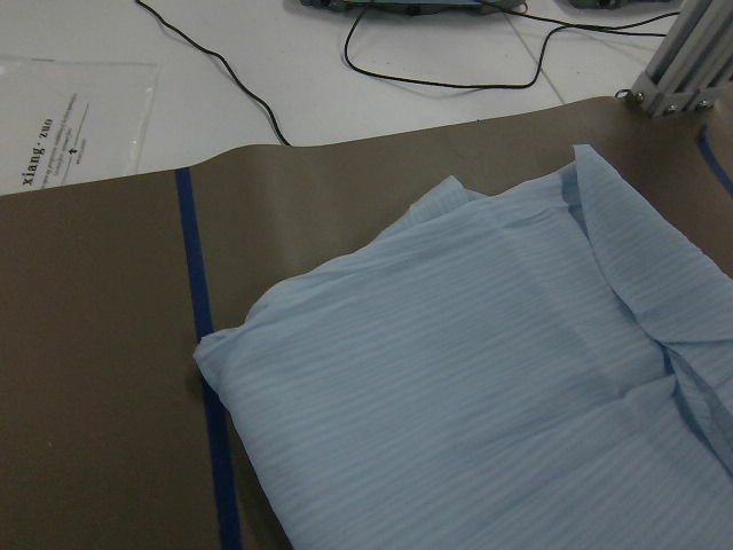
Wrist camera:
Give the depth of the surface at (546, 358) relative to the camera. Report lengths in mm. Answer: 324 mm.
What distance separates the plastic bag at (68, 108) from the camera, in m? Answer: 0.537 m.
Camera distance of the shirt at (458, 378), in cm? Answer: 31.3 cm.
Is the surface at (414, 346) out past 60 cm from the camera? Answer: No.
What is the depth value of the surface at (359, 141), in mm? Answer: 405 mm.
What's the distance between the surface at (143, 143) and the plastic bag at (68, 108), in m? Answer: 0.093 m.
